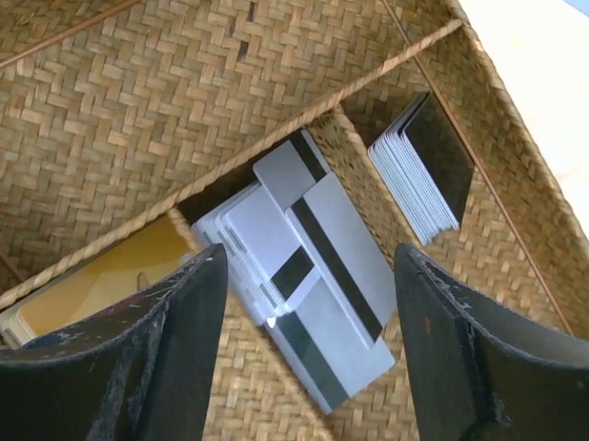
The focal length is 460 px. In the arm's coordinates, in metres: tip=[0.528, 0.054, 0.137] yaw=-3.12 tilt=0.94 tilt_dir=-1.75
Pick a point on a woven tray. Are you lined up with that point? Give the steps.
Woven tray: pixel (88, 93)
Spot straight below the gripper: (275, 241)
Gap right in the picture ≈ -0.088 m
Gap up in the picture ≈ 0.072 m
Picture right, in the arm's axes = (cos(yaw), sin(yaw)) = (cos(-3.12), sin(-3.12)) = (-1.000, -0.022)
Picture up, in the arm's axes = (-sin(yaw), cos(yaw)) = (0.022, -1.000)
Move = gap right · picture right + gap up · picture up = -0.088 · (-1.000, -0.022) + 0.072 · (0.022, -1.000) = (0.090, -0.070) m
Target = tip + move = (0.528, 0.054) + (0.090, -0.070) = (0.618, -0.016) m
Distance to move = √(0.090² + (-0.070)²) = 0.114 m
Lined up (within 0.02 m)? 0.114 ≥ 0.02, so no
